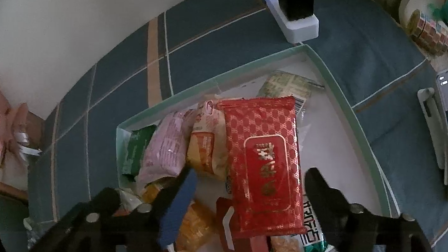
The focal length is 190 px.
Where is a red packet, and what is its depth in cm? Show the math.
Pixel: (264, 174)
Opposite edges: (229, 169), (298, 164)
Apparent span = √((298 − 229)² + (169 − 164)²) = 69 px
Actual span ≈ 5.3 cm
Distance = focal length × actual span ÷ apparent span = 190 × 5.3 ÷ 69 = 14.6 cm
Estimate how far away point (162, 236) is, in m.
0.06
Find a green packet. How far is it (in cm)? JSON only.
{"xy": [138, 141], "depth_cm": 22.4}
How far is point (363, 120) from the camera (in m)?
0.20
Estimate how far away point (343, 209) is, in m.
0.07
